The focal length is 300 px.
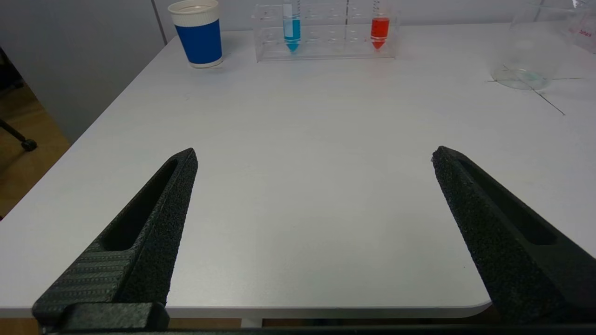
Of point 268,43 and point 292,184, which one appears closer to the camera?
point 292,184

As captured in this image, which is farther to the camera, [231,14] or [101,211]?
[231,14]

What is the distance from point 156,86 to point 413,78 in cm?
39.9

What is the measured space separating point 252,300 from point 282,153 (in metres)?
0.17

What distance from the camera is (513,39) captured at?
1.372 feet

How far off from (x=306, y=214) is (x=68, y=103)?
0.95 meters

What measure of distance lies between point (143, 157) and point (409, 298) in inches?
12.08

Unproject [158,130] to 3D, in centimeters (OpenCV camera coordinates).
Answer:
(-17.6, -4.5, 38.4)

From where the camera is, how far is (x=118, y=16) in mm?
699

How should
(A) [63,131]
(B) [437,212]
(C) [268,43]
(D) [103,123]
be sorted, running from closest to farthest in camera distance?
(B) [437,212]
(D) [103,123]
(C) [268,43]
(A) [63,131]

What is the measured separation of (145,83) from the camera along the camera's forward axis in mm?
483

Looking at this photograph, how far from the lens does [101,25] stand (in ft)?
2.35

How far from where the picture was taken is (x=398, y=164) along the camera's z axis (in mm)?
315

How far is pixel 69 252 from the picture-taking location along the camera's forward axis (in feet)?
0.84

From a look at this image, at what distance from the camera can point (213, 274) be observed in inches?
9.19

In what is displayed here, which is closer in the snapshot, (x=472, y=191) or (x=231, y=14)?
(x=472, y=191)

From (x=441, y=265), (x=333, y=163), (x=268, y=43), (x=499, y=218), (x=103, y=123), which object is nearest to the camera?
(x=499, y=218)

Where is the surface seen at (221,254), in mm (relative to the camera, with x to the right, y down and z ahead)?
(-60, 73, 246)

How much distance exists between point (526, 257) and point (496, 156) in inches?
11.66

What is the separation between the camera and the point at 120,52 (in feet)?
2.50

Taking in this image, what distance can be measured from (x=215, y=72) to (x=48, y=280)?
369 millimetres

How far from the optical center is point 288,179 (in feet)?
1.01

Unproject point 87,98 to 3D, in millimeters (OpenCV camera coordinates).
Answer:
(-608, -195, 872)
